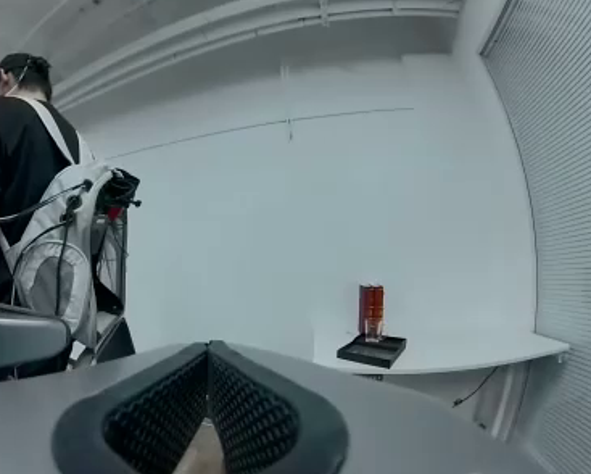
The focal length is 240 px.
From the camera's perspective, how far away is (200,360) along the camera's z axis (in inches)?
3.76

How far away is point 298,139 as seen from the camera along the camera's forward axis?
5.369ft

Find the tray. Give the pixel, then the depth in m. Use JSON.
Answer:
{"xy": [371, 352], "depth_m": 1.031}

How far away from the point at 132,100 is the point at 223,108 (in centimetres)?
107.5

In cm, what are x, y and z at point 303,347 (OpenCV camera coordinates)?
(7.4, 67.7, 149.6)

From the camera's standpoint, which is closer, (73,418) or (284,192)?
(73,418)

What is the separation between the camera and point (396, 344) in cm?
112.6

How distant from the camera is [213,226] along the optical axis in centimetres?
161.6

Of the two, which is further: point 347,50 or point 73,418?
point 347,50

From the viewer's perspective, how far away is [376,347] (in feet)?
3.622

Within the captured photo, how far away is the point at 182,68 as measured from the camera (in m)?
1.803

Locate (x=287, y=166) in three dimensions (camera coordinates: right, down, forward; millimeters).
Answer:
(-41, -466, 1624)

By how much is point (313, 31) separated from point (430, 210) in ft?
5.434

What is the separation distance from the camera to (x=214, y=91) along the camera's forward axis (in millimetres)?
1738

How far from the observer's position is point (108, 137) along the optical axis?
1794mm

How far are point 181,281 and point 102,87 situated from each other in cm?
189.7

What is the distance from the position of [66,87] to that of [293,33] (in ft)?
6.994
